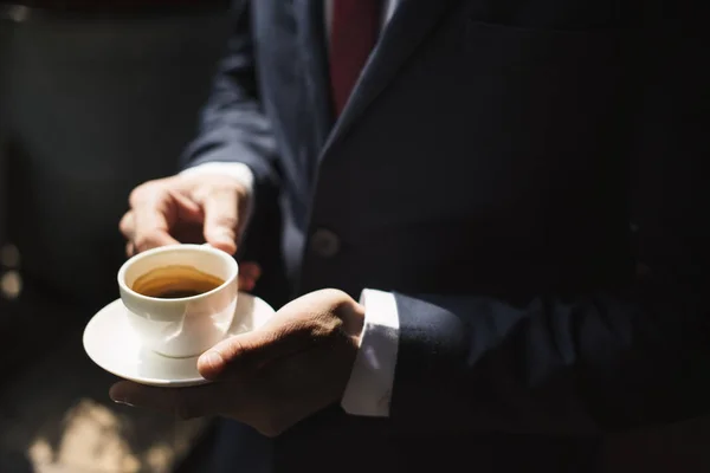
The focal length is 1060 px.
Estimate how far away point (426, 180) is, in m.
0.832
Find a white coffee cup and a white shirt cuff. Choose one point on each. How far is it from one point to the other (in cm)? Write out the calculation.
White coffee cup: at (181, 312), depth: about 73.6 cm
White shirt cuff: at (374, 357), depth: about 77.3 cm
Offset across the image: about 13.9 cm
Depth offset = 77.3 - 73.6 = 3.7 cm
Distance = sqrt(offset across the image^2 + depth offset^2) = sqrt(13.9^2 + 3.7^2) = 14.4 cm
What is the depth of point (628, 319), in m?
0.767
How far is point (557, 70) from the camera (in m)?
0.781
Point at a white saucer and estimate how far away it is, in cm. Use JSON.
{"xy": [146, 361], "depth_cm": 75.1}
